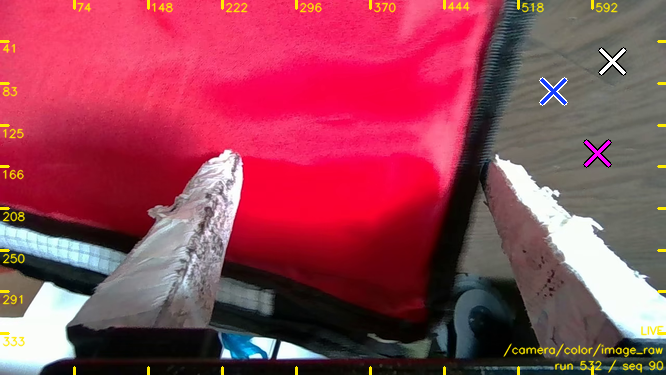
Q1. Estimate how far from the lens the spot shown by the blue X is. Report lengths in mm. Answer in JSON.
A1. {"answer_mm": 194}

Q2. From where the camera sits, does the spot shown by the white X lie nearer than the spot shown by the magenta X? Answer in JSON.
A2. {"answer": true}

